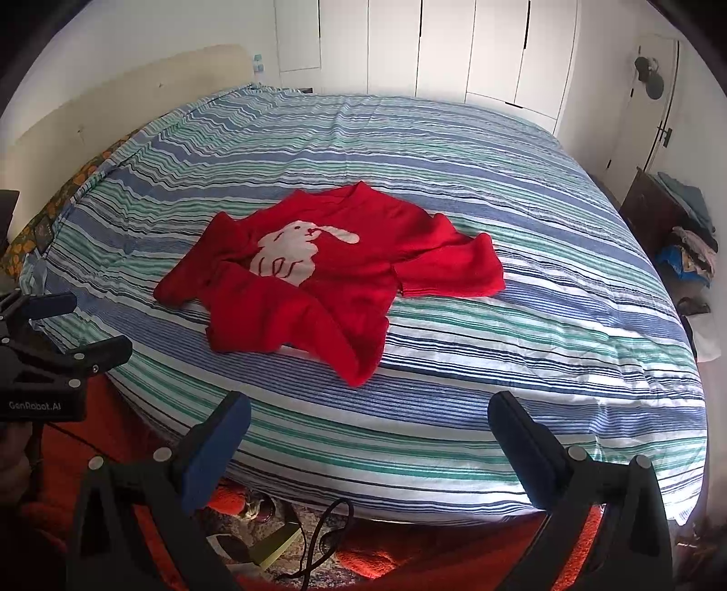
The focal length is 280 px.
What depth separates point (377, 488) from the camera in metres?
0.23

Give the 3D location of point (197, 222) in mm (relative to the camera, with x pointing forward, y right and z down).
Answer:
(524, -380, -202)

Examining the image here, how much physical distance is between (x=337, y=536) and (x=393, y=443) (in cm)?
39.8

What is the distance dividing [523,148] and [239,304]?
108.5 centimetres

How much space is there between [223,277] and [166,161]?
0.71 metres

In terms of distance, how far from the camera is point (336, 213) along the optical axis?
511mm

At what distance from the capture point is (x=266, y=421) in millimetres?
271

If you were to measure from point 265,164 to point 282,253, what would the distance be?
42.1 centimetres

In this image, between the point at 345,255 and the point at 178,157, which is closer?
the point at 345,255

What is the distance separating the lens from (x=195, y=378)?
302 millimetres

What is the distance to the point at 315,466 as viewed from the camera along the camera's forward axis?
23.9cm

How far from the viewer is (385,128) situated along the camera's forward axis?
33.58 inches

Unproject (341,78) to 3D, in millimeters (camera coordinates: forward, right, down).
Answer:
(1662, -204, -1879)

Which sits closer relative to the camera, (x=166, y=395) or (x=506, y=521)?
(x=506, y=521)

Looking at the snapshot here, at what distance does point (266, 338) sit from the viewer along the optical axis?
324 mm

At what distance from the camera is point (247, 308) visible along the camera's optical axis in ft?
1.07

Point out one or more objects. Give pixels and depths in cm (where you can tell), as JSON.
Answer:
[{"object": "bed", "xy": [522, 237], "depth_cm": 46.4}, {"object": "black cable", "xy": [327, 527]}, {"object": "small red sweater", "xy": [336, 277], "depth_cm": 40.3}]

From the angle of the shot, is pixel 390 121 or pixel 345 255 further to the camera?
pixel 390 121
